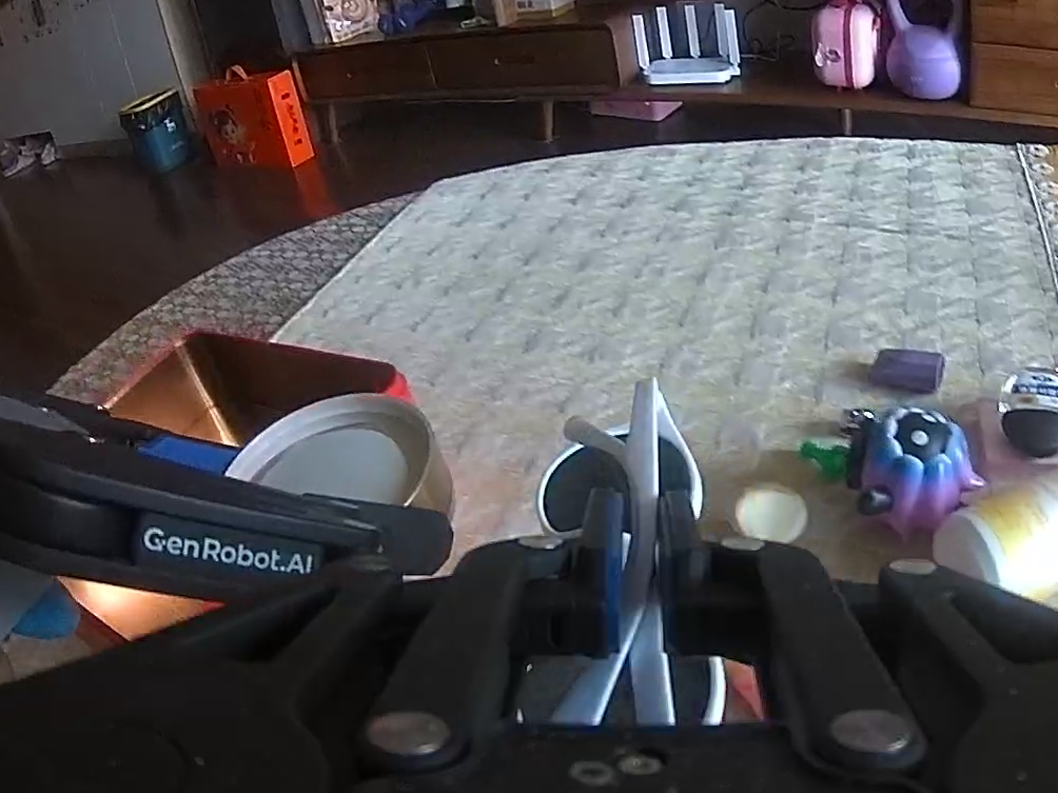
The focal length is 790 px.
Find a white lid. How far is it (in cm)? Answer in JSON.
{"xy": [772, 515], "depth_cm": 30.5}
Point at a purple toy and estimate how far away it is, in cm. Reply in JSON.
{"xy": [907, 468], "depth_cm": 28.4}
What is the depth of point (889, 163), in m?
0.605
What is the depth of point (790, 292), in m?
0.472
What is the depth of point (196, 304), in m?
0.590
